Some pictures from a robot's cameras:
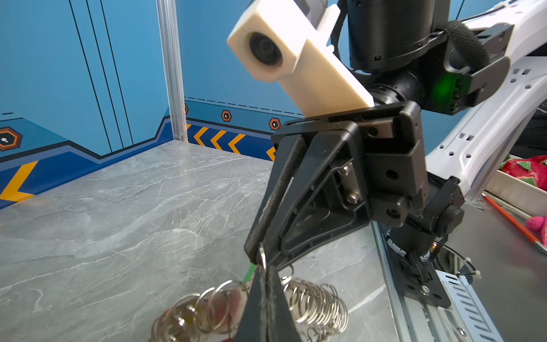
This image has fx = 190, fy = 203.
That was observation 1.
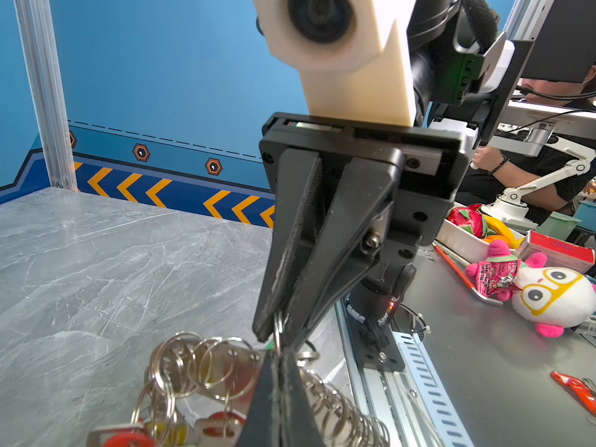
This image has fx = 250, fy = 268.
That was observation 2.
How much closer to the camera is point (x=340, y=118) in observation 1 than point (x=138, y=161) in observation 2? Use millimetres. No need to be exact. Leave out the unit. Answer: 521
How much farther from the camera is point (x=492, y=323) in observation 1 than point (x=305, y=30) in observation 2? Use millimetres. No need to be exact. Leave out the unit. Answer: 191
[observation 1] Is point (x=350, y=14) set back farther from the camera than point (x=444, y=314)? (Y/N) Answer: N.
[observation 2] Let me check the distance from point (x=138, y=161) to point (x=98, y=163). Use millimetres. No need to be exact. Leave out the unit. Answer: 117
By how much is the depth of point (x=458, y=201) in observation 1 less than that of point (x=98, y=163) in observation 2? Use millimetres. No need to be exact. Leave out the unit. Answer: 360
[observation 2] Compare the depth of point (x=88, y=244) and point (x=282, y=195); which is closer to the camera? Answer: point (x=282, y=195)
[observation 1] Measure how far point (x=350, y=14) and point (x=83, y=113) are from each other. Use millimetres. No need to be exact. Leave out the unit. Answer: 656
